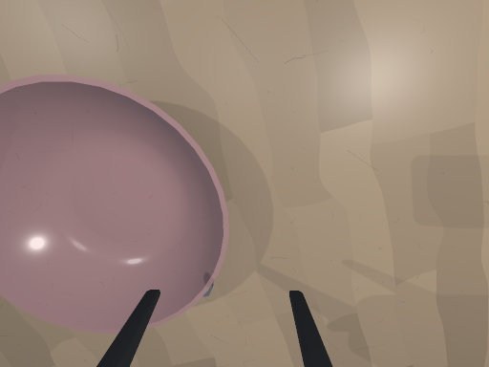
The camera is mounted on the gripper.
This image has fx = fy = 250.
> Find the offset of the bowl at 102,205 from the fingertip point, expressed in the gripper frame. (Unit: centimetres) Reply in plain English.
8.9 centimetres left, 2.0 centimetres up and 6.1 centimetres forward in the hand's frame.
> Looking at the image, how far left or right of the fingertips is point 302,33? (Unit: centimetres) Reply in plain English.
4.3 centimetres right, approximately.
> Give the sideways, vertical and forward/back distances from the fingertips to point 276,11. (Unit: centimetres) Reply in plain English.
The move is 2.7 centimetres right, 13.7 centimetres up and 6.5 centimetres forward.
> Are the gripper fingertips closer than 8 centimetres to point 351,30?
No
> camera to point 302,33 distance pls
(Unit: centimetres) Reply in plain English.
Somewhere near 14.8 centimetres.
> Point 302,33 relative to the end effector axis, up/down, as seen from the wrist camera? (Unit: centimetres) Reply in plain English.
Offset is 12.7 centimetres up.
